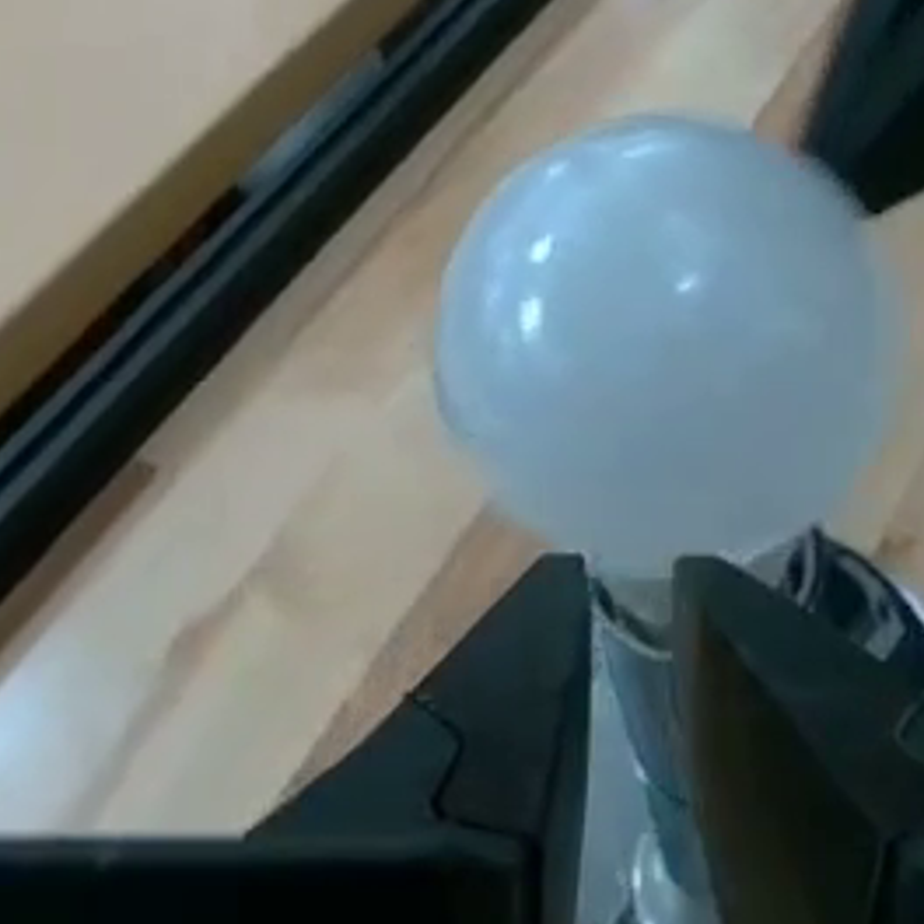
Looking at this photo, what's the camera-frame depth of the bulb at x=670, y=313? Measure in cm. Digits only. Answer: 12.3
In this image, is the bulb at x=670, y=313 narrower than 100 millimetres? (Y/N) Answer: Y
